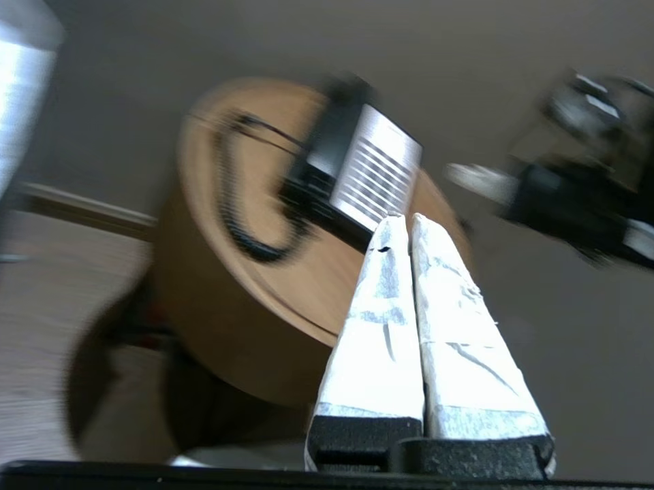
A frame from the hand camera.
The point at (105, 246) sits 1005 mm from the camera.
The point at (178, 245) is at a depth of 451 mm.
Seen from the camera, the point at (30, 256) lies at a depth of 912 mm.
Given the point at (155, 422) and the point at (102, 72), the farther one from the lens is the point at (155, 422).
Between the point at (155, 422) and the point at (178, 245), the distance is 588 mm.
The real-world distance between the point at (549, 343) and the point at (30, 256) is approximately 1161 mm.
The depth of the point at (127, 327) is 936 mm.
